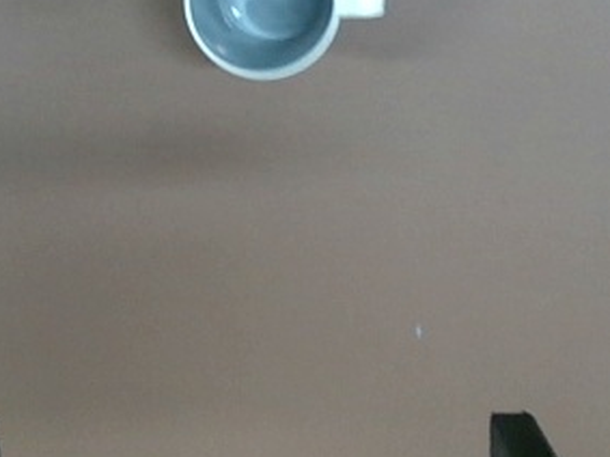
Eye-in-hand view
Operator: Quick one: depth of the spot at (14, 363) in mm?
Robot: 638 millimeters
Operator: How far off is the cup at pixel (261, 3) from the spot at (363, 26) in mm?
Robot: 67 millimeters
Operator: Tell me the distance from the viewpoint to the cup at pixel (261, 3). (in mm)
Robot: 521 millimeters
